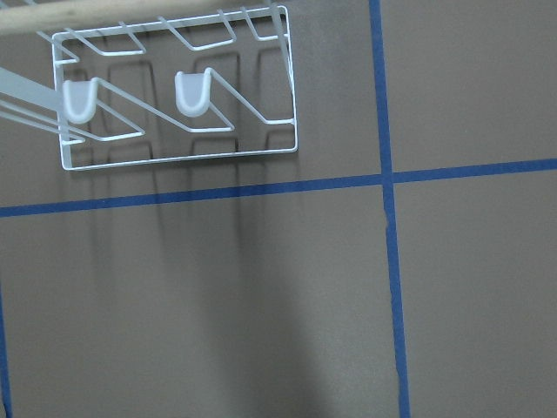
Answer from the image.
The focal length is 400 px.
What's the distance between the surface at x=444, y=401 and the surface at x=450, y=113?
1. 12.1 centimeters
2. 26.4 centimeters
2
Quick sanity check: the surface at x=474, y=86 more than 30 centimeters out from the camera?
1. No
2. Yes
2
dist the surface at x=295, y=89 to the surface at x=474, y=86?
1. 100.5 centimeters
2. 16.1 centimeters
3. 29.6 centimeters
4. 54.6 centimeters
2
